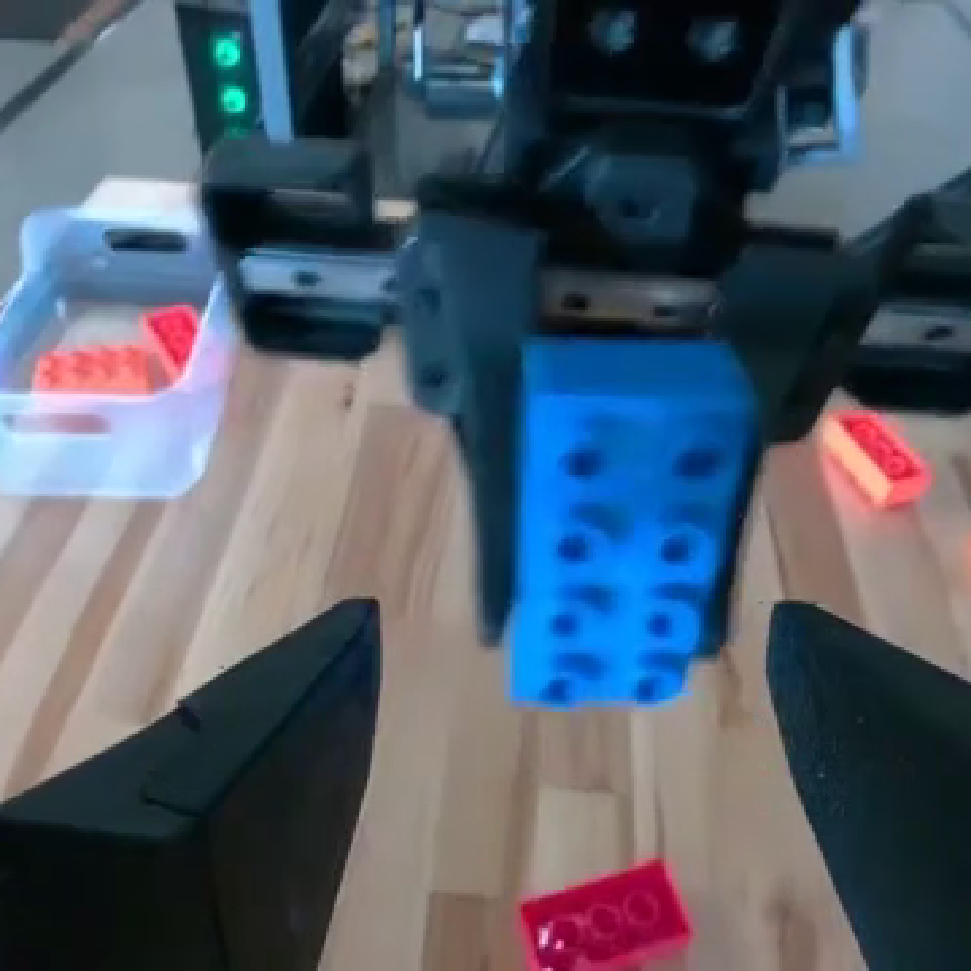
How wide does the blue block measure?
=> 3.1 cm
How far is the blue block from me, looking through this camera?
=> 11.9 cm
